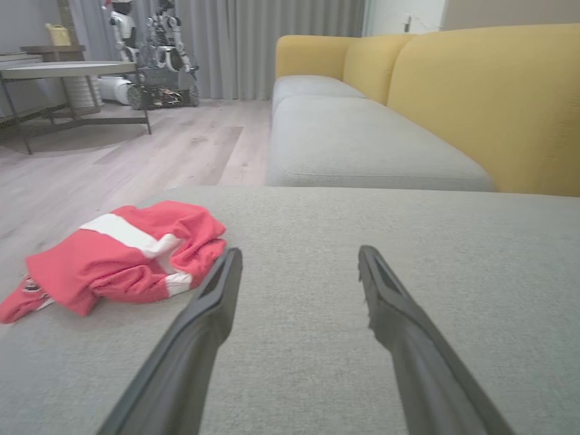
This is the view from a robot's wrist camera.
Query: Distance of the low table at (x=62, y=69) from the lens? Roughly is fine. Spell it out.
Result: one thousand six hundred twenty-one millimetres
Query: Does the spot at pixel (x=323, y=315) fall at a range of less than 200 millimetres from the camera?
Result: no
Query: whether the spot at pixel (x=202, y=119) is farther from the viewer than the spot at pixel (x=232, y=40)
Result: no
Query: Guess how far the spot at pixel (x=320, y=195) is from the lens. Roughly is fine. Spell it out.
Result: four hundred ninety millimetres
